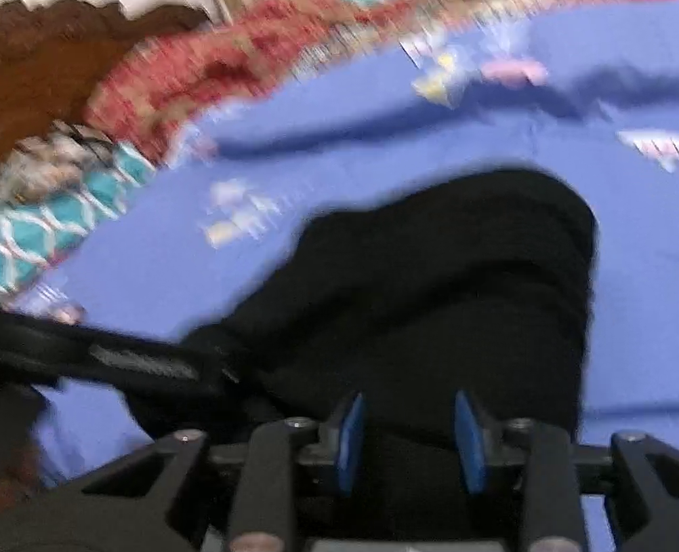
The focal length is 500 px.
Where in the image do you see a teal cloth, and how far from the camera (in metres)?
(43, 226), 0.803 metres

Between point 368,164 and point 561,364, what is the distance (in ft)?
1.656

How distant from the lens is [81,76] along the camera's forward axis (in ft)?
3.856

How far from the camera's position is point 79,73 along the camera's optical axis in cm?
116.9

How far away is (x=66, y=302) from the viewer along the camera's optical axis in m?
0.601

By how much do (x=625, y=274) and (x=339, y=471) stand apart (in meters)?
0.282

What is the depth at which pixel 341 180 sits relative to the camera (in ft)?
2.026

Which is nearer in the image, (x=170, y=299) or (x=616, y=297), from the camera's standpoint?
(x=616, y=297)

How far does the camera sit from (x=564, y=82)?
1.774ft

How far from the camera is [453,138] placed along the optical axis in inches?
24.53

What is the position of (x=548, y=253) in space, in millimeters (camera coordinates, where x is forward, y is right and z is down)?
(191, 84, -9)

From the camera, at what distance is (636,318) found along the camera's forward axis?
0.844 ft

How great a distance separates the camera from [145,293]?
1.733ft

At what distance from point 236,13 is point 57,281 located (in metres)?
1.299

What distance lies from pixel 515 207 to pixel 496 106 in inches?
17.98

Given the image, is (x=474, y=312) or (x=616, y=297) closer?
(x=474, y=312)

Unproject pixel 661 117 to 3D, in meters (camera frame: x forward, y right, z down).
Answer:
(0.473, 0.364, -0.186)

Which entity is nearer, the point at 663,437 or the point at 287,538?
the point at 287,538
